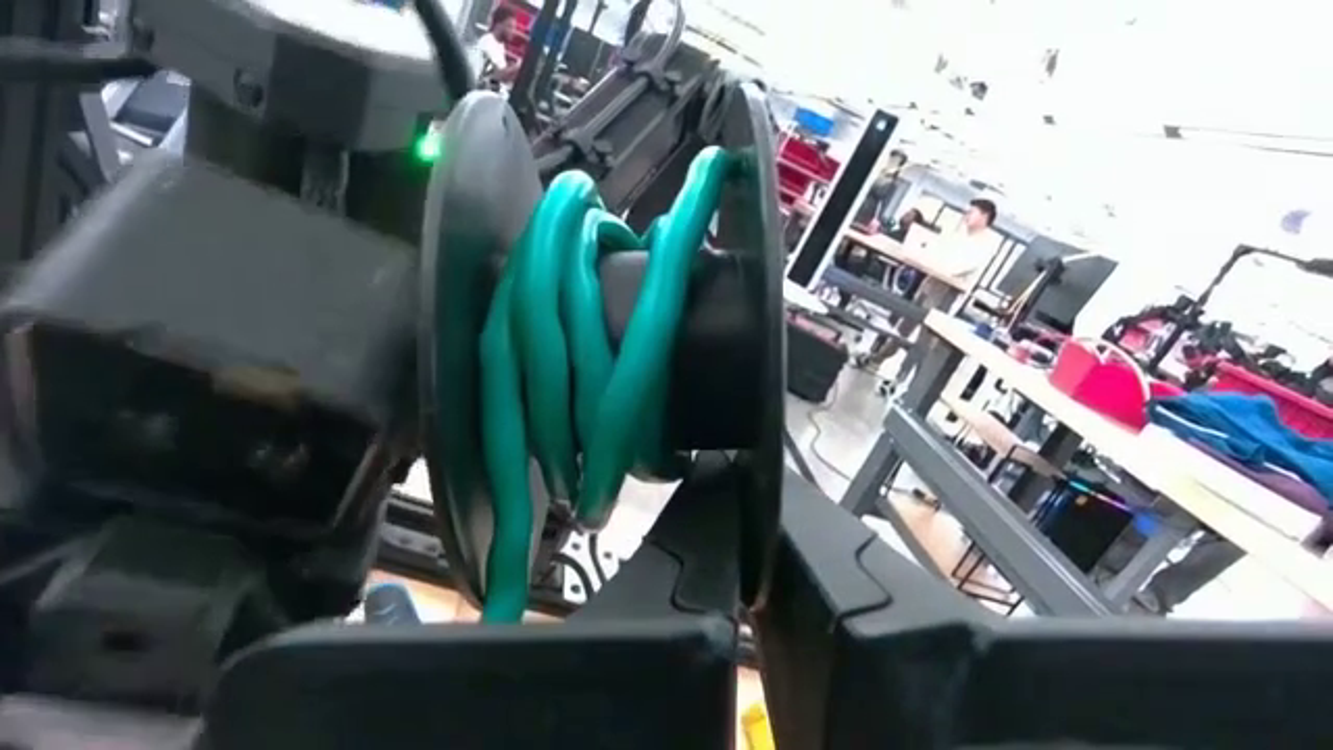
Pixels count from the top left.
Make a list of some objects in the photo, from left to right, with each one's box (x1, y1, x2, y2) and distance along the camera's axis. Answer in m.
- green rubber tube: [481, 148, 733, 621], 0.095 m
- black computer monitor: [787, 110, 898, 285], 3.205 m
- black computer monitor: [996, 235, 1116, 333], 3.829 m
- red bag: [1050, 340, 1152, 431], 1.405 m
- blue jacket: [1150, 392, 1333, 508], 1.194 m

